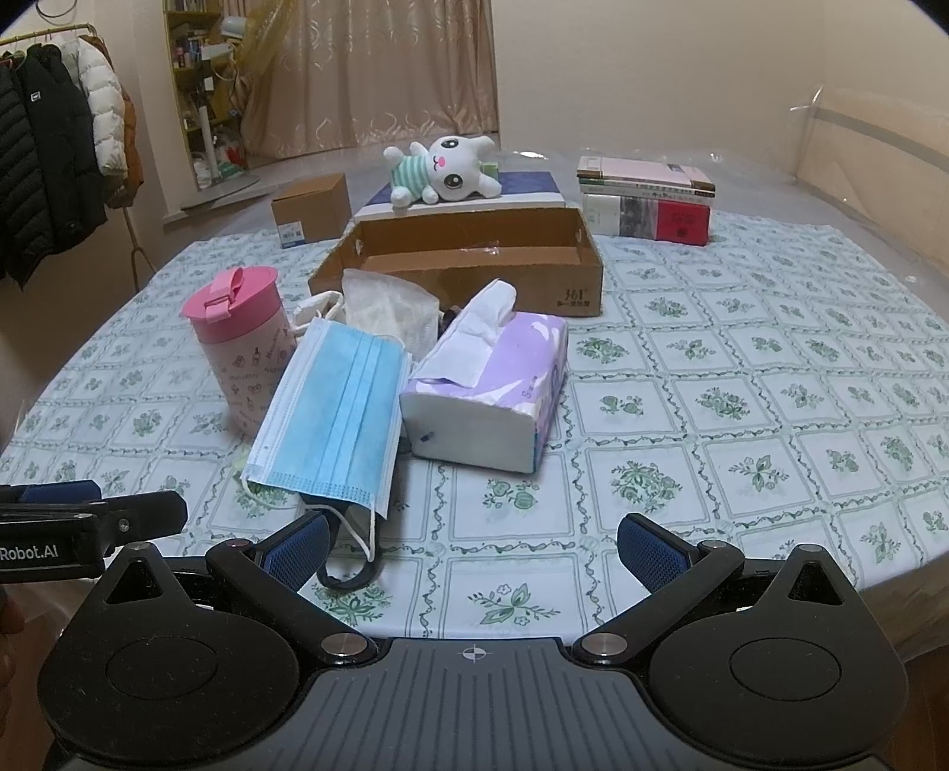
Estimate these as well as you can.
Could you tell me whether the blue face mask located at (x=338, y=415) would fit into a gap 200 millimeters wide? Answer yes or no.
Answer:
yes
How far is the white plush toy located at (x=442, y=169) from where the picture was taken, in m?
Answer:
0.648
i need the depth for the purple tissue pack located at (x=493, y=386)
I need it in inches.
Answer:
11.6
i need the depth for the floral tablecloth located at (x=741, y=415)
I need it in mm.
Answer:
349
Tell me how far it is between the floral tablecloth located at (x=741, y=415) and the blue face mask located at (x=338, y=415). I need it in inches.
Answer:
13.3
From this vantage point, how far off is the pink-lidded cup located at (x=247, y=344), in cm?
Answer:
32.7
